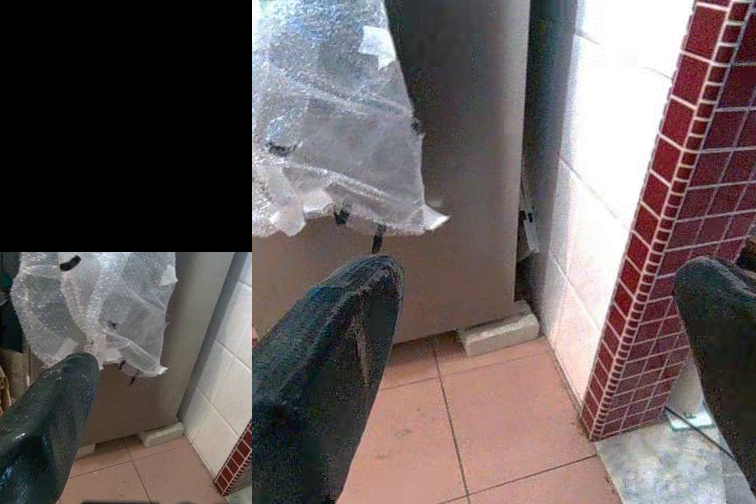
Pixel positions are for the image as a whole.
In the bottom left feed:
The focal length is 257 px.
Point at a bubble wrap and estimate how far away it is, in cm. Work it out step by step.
Pixel: (97, 297)
Edge pixels: (14, 279), (169, 302)
Apparent size = √((169 - 14)² + (302 - 279)²) = 157 px
Actual size ≈ 35.3 cm
Distance from the camera = focal length · actual size / apparent size = 257 · 35.3 / 157 = 57.8 cm
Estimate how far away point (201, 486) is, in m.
0.94
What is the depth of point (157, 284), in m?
0.62
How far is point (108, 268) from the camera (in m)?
0.52
